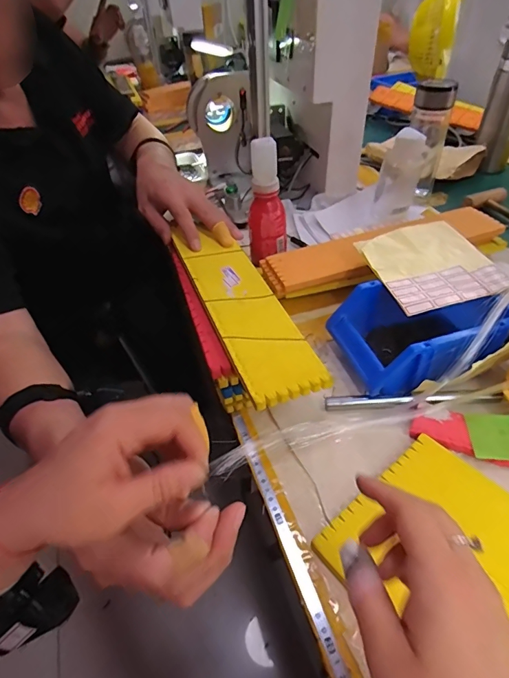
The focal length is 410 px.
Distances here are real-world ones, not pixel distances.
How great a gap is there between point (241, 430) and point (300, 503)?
0.104m

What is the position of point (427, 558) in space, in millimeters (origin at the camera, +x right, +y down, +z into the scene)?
(83, 106, 200)

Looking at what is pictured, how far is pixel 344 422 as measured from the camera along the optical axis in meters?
0.440

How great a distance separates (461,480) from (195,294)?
350mm

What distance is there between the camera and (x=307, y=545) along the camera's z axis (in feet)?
1.171

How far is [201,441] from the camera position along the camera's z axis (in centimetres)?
26.4

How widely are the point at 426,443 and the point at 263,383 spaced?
0.567 ft

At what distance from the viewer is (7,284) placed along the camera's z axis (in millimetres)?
916

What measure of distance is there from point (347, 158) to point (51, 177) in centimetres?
53.9

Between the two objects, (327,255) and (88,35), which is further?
(88,35)

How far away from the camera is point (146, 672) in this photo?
2.867ft

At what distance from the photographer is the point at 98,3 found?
1441mm

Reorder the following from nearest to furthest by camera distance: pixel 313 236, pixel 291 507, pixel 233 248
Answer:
pixel 291 507
pixel 233 248
pixel 313 236

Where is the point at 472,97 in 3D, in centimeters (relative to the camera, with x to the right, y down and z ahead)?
(54.8, -60.7, 104.3)

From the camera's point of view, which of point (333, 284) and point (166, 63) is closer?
point (333, 284)

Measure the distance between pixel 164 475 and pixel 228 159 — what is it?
77.9 cm

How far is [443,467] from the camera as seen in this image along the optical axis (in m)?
0.389

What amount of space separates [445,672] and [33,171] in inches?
33.11

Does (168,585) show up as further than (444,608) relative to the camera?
Yes

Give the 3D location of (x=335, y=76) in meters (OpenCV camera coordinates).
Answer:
(0.123, -0.400, 0.631)

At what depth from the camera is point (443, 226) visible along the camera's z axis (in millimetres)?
548

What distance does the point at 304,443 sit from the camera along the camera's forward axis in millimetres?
426

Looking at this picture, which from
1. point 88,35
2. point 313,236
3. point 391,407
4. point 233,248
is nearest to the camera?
point 391,407
